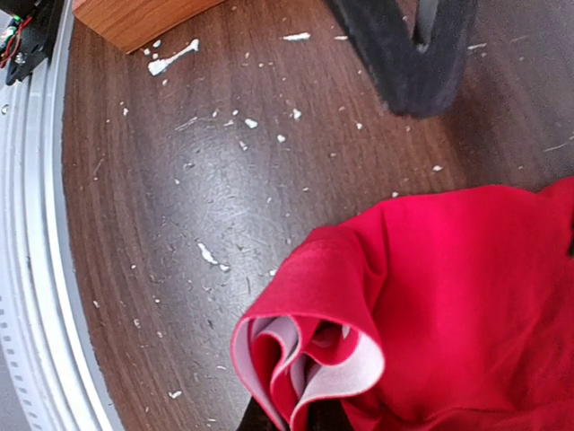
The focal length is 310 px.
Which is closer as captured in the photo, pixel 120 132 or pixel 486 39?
pixel 486 39

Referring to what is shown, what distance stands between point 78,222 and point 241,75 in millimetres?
121

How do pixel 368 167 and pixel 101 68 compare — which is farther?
pixel 101 68

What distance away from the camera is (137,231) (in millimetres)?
134

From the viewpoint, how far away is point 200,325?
4.86 inches

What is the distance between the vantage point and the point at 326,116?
4.66 inches

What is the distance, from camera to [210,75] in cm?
13.2

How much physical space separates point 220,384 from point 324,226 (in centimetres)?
8.4

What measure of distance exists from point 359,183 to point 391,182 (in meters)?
0.012

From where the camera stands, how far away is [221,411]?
118 millimetres

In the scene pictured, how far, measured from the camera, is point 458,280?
9.4cm

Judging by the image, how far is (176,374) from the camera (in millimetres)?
125

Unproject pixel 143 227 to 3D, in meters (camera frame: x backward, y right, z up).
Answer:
(-0.134, -0.071, -0.007)

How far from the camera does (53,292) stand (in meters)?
0.148

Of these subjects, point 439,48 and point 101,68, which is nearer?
point 439,48

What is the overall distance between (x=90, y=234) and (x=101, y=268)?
0.068 ft

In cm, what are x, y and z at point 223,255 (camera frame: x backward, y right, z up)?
(-12.3, -2.8, -1.7)

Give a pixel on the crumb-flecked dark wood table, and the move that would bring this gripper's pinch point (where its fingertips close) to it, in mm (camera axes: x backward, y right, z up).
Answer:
[170, 180], offset (-40, -57, 70)
